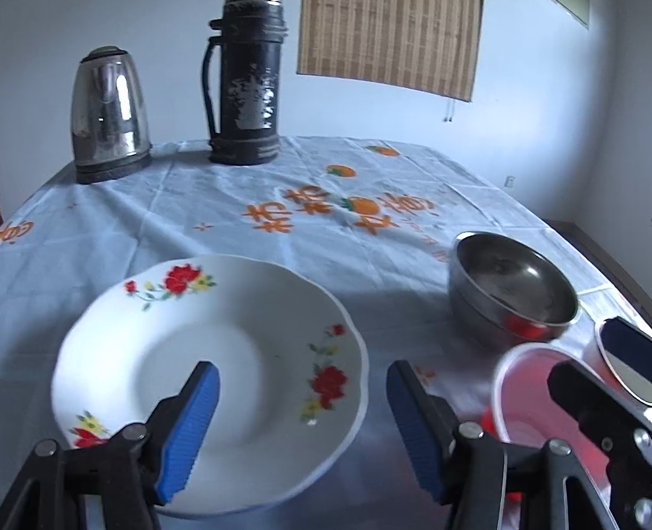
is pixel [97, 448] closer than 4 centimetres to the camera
no
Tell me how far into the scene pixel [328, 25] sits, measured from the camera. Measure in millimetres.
Roughly 1469 millimetres from the viewpoint.
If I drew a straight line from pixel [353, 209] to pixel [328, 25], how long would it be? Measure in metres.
1.649 metres
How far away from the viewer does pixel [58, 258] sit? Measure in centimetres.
Approximately 27.5 centimetres.
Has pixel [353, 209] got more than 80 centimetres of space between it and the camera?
no
